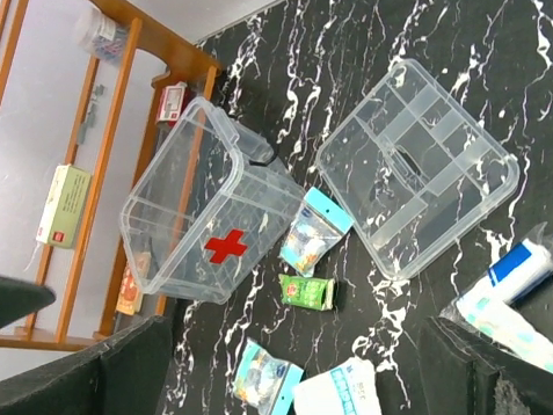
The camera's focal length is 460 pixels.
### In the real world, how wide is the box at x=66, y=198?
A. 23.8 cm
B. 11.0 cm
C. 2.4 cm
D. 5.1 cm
D

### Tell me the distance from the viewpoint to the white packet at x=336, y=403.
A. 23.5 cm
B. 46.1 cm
B

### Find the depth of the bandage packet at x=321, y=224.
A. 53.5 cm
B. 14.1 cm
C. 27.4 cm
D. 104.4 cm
A

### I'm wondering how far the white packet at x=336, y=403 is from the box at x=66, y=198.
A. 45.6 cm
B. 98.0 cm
A

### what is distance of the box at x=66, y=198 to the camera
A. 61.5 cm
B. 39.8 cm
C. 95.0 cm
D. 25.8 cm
A

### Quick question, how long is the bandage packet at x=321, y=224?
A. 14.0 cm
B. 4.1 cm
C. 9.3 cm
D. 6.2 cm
C

